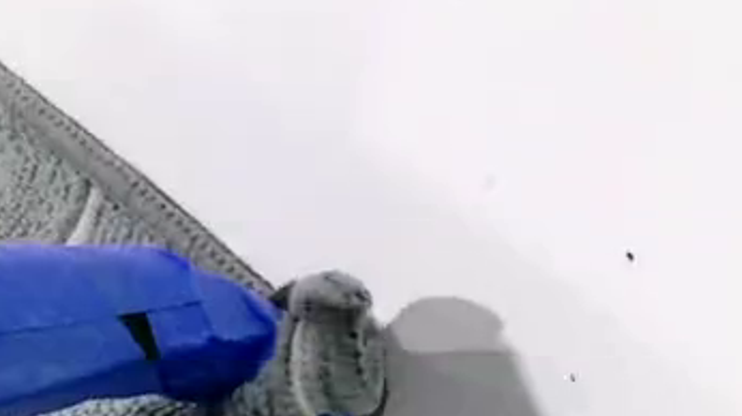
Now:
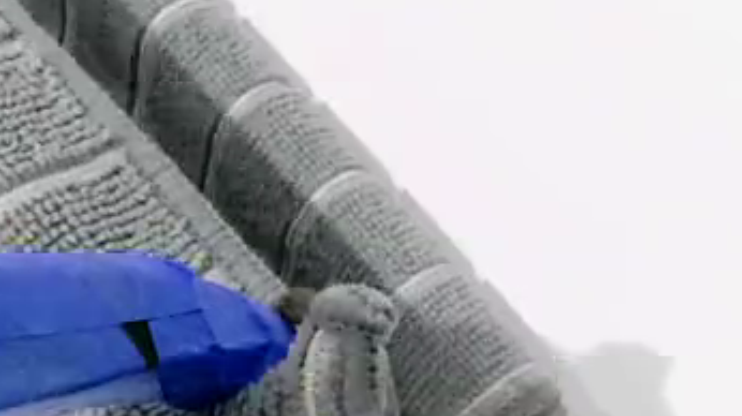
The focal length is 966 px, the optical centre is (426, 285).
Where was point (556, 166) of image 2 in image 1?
out of view
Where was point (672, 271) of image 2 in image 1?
out of view
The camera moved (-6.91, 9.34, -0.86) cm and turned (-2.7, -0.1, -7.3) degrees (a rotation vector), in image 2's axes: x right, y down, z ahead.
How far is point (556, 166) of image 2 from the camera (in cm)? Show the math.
In image 1: out of view, so can't triangulate
Depth by eye ~ 16.1 cm
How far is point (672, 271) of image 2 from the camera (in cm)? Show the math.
In image 1: out of view, so can't triangulate
Depth by eye ~ 15.5 cm
